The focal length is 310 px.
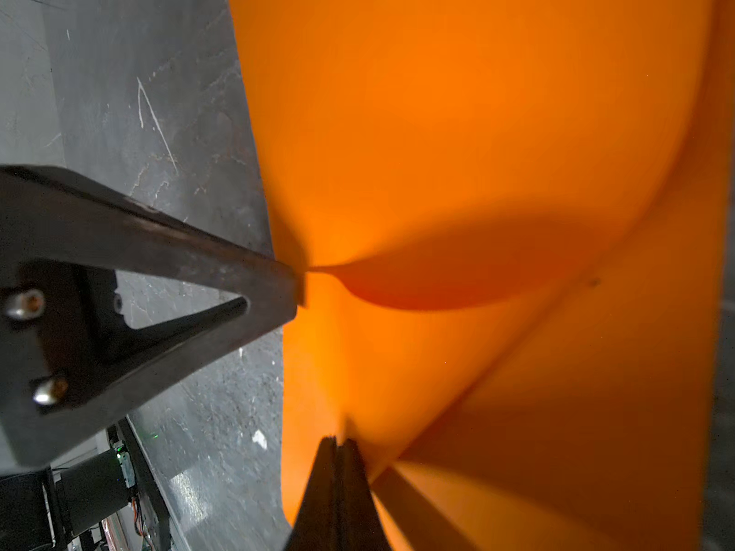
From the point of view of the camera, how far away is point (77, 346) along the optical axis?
7.4cm

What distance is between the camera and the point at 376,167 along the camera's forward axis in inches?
2.71

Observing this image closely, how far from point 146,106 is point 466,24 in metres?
0.185

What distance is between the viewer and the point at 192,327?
0.088 m

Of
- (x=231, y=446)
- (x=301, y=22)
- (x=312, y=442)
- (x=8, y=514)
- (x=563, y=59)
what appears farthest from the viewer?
(x=8, y=514)

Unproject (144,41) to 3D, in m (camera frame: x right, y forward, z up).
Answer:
(-0.116, 0.150, 0.114)

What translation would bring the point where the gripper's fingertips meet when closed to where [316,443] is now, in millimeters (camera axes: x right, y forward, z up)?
(-8, 8, -2)

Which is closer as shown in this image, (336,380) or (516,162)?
(516,162)

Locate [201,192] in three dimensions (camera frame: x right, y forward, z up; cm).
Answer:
(-7.7, 13.5, 3.6)

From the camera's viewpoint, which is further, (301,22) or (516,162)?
(301,22)

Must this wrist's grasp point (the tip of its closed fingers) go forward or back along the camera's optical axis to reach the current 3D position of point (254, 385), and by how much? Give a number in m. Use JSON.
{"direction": "forward", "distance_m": 0.038}

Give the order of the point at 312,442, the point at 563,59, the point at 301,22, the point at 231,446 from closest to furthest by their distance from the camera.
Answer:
the point at 563,59 → the point at 301,22 → the point at 312,442 → the point at 231,446

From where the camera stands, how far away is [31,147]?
0.404 meters

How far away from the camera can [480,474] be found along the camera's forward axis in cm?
6.6

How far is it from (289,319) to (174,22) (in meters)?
0.134

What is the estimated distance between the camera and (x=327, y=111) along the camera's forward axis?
0.076 meters

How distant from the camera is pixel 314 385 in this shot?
0.323 feet

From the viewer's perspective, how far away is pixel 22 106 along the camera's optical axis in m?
0.387

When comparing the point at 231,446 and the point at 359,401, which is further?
the point at 231,446

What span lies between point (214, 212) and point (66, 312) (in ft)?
0.225

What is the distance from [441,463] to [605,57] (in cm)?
7.4

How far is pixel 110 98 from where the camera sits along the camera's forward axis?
0.669 feet

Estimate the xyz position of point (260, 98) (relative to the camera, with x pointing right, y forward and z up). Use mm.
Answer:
(-34, 94, 52)

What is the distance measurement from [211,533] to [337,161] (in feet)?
0.821

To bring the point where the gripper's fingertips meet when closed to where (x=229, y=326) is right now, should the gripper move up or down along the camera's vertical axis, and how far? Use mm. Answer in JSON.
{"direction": "up", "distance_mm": 37}

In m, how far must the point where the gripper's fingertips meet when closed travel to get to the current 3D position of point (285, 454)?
0.038

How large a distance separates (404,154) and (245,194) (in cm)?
7.3
